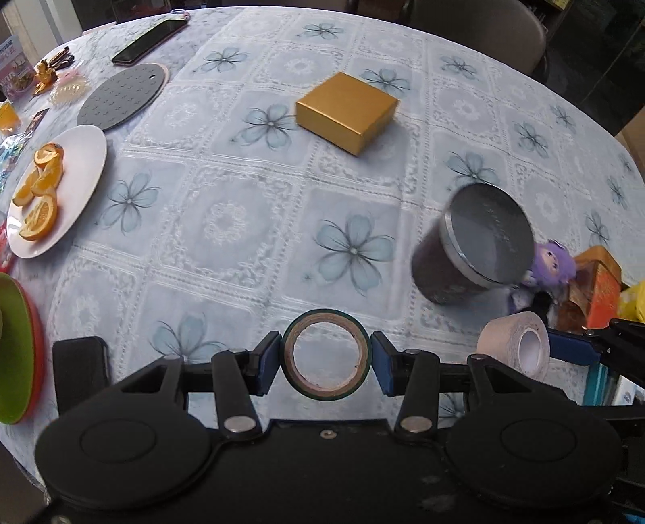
* **the spot at pixel (466, 35) camera distance:** 29.7 inches.
* **depth difference (the spot at pixel (196, 261) farther than the spot at pixel (142, 477)):** 8.9 inches.
* **measured depth of the spot at pixel (200, 371):** 3.7 inches.
* **the spot at pixel (139, 155) vs the spot at pixel (92, 356) nearer:** The spot at pixel (92, 356).
